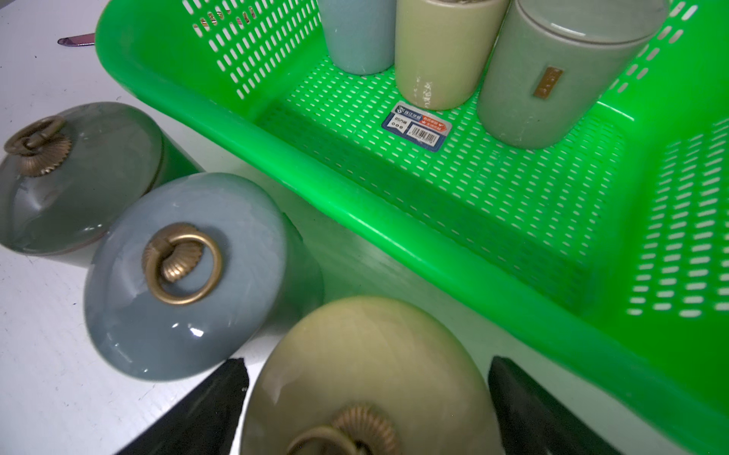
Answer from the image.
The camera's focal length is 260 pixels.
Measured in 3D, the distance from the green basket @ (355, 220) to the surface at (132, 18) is 7.2 inches.
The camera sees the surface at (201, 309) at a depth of 3.4 inches.
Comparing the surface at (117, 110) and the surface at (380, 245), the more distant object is the surface at (117, 110).
